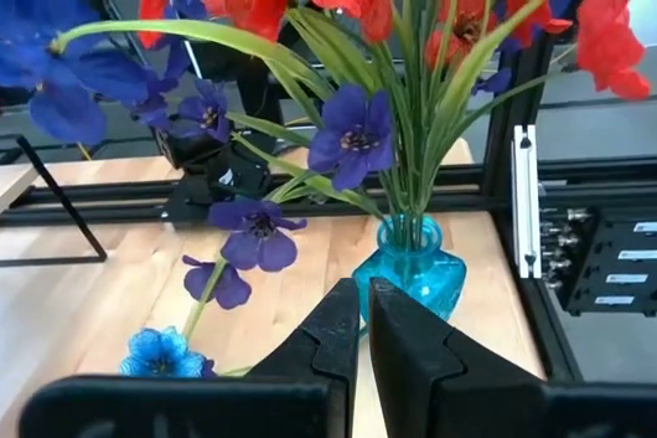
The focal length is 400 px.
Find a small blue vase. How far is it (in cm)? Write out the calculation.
Position in the image: (427, 272)
Edge pixels: (354, 270), (465, 267)
Size in pixels = sqrt((465 - 354)**2 + (270 - 267)**2) = 111 px
Real size ~ 8.3 cm
Distance from the camera = focal length * real size / size in pixels = 400 * 8.3 / 111 = 29.9 cm
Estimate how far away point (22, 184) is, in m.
0.40
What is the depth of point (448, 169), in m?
0.52
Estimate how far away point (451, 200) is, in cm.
48.7
